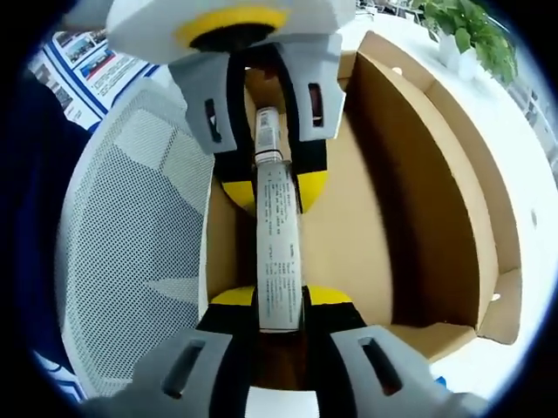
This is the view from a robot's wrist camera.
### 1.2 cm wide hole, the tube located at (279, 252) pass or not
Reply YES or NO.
NO.

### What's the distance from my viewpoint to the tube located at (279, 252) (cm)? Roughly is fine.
11 cm.

